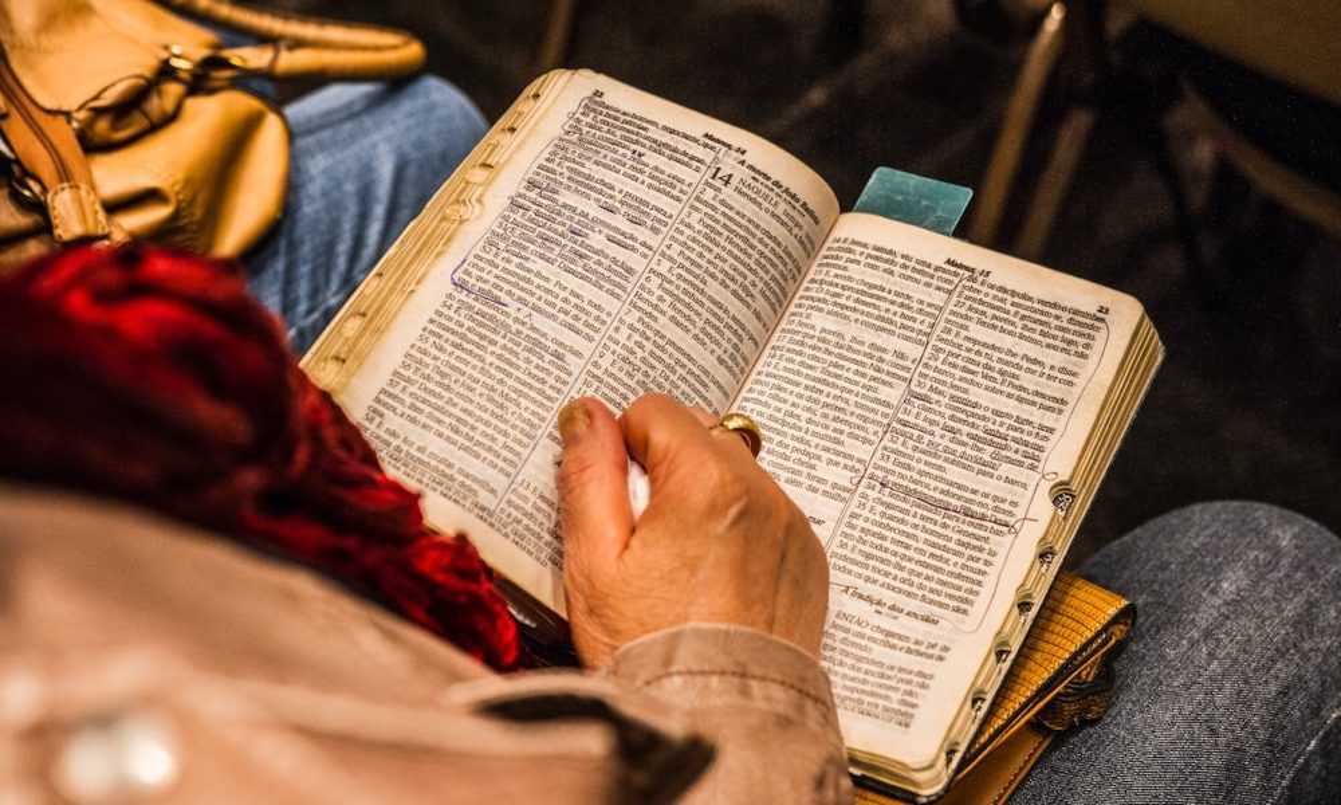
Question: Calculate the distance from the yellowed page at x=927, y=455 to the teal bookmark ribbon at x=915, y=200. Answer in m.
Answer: 0.099

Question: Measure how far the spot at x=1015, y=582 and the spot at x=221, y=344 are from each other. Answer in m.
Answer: 0.239

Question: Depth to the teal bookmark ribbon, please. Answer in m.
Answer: 0.490

